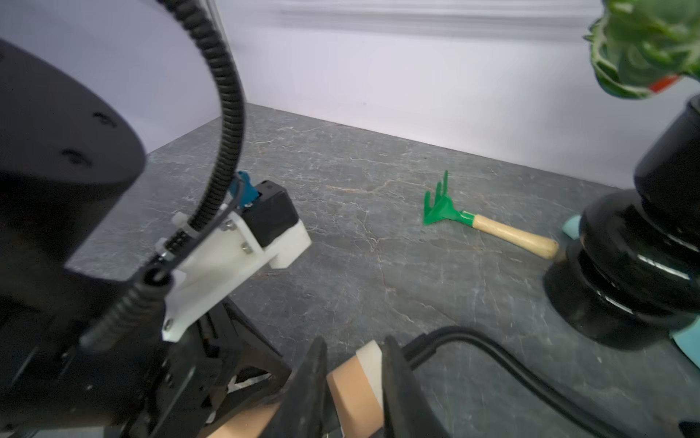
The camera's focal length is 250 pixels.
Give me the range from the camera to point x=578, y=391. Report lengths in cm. Approx. 20.2 cm
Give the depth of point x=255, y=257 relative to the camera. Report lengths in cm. Approx. 13.9 cm
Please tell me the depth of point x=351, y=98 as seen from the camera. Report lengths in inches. Approx. 20.9 in
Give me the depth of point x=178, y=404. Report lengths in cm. Approx. 10.6 cm
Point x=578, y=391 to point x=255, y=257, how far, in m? Approx. 0.274 m
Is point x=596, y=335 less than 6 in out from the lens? No
